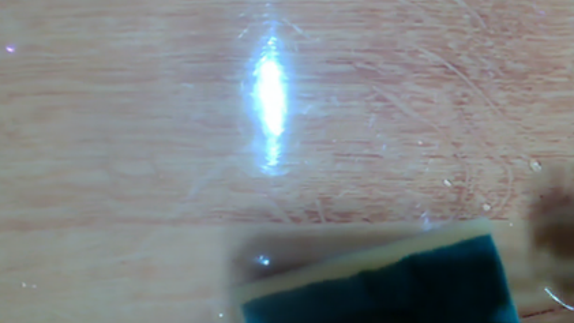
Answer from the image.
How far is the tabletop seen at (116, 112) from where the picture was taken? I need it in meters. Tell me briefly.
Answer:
The tabletop seen at (116, 112) has a depth from the camera of 0.231 m.
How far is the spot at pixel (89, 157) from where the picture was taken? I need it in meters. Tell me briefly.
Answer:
The spot at pixel (89, 157) has a depth from the camera of 0.230 m.
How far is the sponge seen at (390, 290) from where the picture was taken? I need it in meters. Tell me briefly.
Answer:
The sponge seen at (390, 290) has a depth from the camera of 0.212 m.
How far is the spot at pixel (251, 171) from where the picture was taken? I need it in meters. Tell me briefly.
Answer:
The spot at pixel (251, 171) has a depth from the camera of 0.232 m.
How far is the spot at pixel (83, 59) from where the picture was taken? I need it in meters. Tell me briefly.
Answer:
The spot at pixel (83, 59) has a depth from the camera of 0.231 m.
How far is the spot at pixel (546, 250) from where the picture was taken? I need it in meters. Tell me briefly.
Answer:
The spot at pixel (546, 250) has a depth from the camera of 0.234 m.
